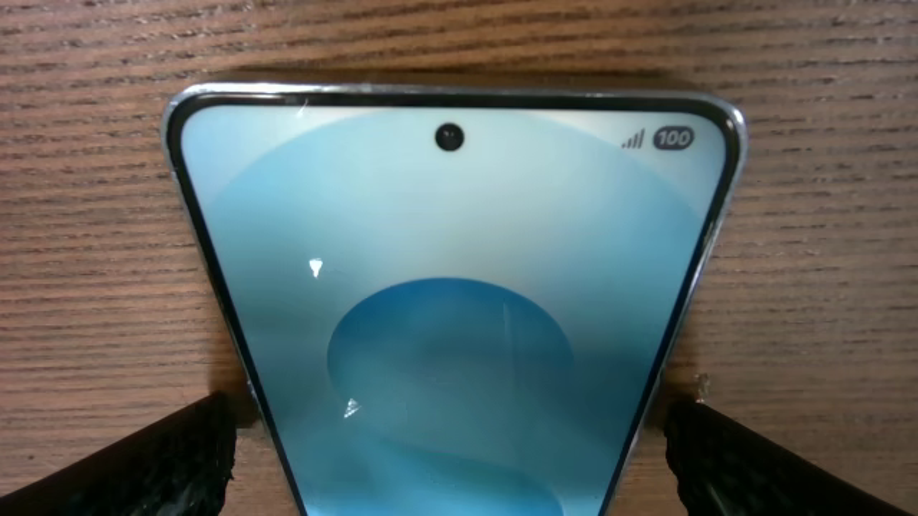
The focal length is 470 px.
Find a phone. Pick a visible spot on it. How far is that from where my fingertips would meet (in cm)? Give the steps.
Where the fingertips would meet: at (455, 423), depth ≈ 9.5 cm
Phone: at (456, 231), depth ≈ 6.5 cm
Ahead = object depth - fingertip depth = 6.5 - 9.5 = -3.0 cm
Right of the fingertips ≈ 0.1 cm
Down from the fingertips ≈ -3.8 cm
Total distance = √(ahead² + right² + down²) = √((-3.0)² + 0.1² + (-3.8)²) = 4.8 cm
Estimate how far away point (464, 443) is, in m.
0.091
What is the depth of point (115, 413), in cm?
10.0
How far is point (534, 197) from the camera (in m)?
0.062
